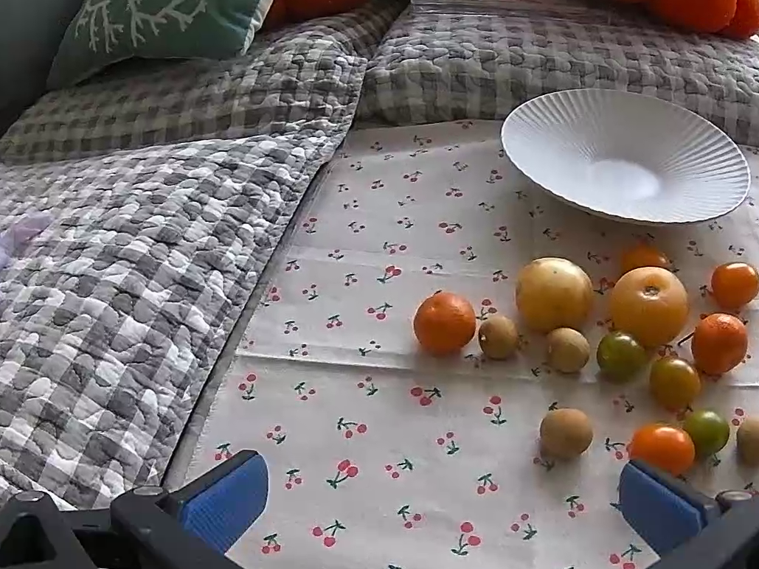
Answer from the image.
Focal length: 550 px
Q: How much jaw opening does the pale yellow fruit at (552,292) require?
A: 4.9 cm
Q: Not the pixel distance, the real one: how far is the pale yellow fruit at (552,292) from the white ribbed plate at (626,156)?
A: 21.7 cm
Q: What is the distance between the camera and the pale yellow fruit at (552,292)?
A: 33.0 cm
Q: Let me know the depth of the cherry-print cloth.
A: 28.1 cm
